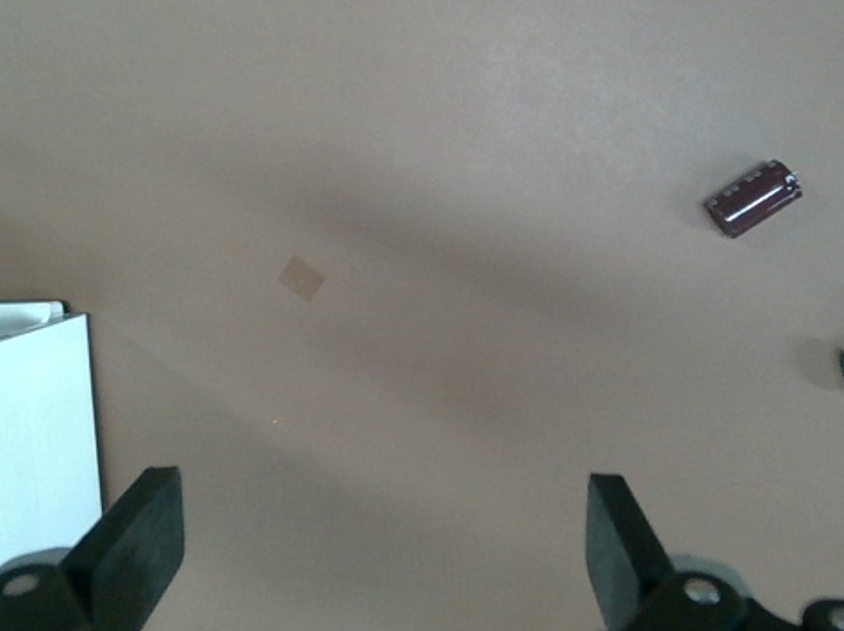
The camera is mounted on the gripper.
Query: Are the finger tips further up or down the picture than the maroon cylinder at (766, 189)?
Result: down
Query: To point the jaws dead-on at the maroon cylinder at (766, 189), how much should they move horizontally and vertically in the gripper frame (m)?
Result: right: 0.225 metres / up: 0.057 metres
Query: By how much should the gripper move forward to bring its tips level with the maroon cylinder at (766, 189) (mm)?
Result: 283 millimetres
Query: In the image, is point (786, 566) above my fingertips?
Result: no
